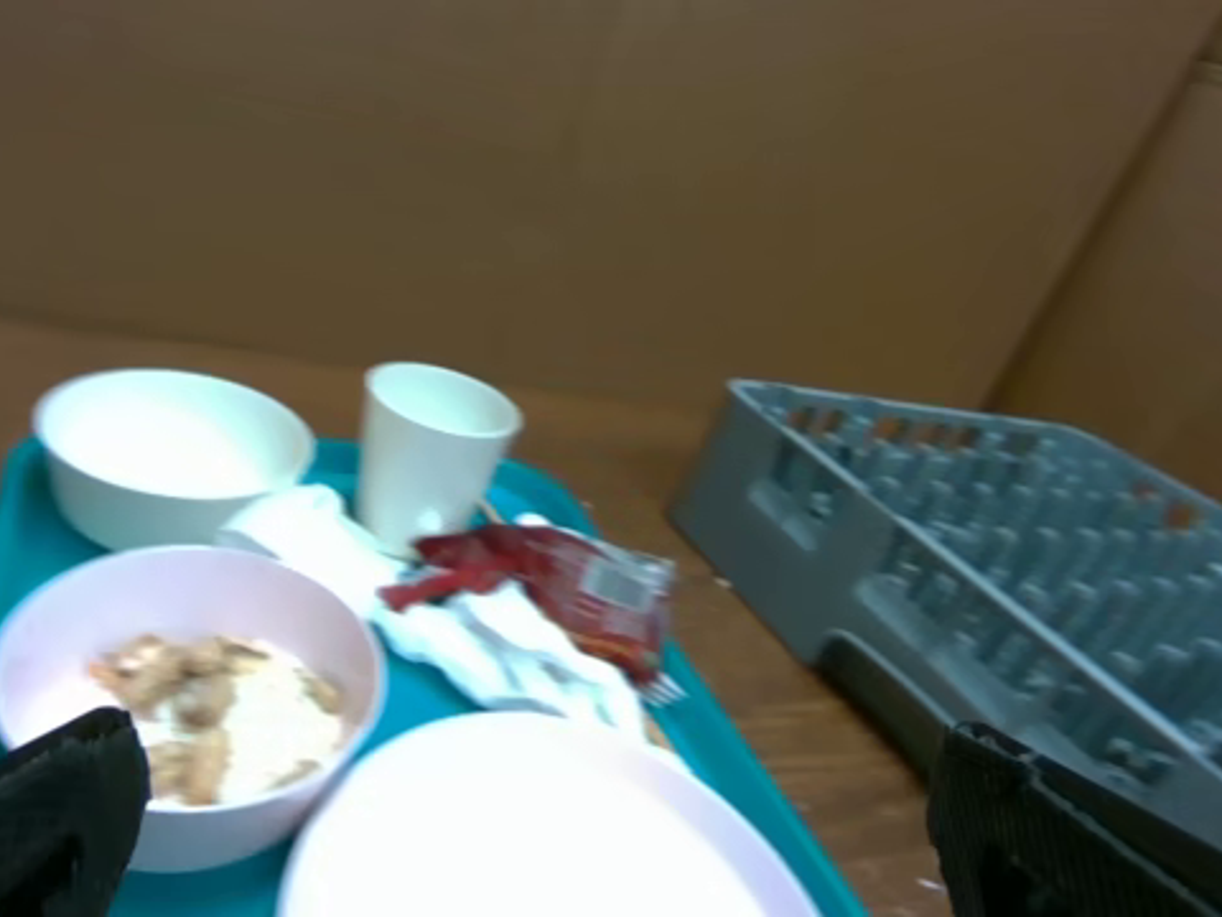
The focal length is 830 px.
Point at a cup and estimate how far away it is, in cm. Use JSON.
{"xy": [467, 411], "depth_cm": 44.2}
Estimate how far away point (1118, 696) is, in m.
0.347
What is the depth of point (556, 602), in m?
0.385
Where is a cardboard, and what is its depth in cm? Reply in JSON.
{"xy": [642, 199], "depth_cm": 67.1}
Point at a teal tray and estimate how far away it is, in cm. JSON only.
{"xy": [31, 548], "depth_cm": 35.1}
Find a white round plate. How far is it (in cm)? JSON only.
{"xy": [512, 816], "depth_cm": 31.1}
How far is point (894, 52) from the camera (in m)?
0.690
